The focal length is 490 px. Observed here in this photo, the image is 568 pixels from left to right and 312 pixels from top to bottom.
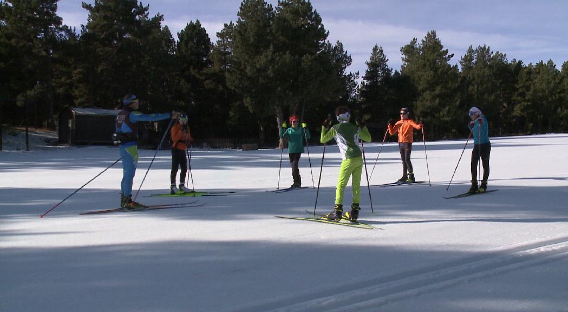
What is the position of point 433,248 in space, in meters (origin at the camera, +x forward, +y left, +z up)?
(5.23, -1.59, -0.99)

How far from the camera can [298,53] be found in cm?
4181

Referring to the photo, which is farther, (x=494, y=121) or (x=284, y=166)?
(x=494, y=121)

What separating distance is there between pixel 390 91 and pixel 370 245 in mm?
58705

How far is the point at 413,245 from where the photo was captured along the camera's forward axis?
5.38 m

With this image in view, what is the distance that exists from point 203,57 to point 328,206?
45.1m

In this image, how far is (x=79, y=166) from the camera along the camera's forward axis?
19.4 metres

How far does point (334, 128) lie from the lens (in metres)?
6.92

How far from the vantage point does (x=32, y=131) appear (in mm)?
42844

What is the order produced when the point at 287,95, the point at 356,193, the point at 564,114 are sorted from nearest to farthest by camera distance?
the point at 356,193 < the point at 287,95 < the point at 564,114

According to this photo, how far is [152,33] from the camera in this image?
4631cm

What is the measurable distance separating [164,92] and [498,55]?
187 ft

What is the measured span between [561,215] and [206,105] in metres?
43.7

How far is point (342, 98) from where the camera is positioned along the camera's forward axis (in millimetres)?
59094

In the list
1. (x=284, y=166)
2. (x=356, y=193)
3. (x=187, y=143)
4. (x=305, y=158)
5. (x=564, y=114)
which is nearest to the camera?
(x=356, y=193)

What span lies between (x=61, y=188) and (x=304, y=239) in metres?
8.39

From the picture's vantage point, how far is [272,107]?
41938 mm

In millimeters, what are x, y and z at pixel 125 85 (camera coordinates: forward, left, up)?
(42531, 13752, 6125)

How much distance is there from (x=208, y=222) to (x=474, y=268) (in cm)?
378

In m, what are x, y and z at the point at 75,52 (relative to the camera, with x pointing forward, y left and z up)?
(37.97, 16.13, 8.02)

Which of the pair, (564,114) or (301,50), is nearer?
(301,50)

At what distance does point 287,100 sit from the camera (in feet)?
135

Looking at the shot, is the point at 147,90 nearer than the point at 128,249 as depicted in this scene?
No
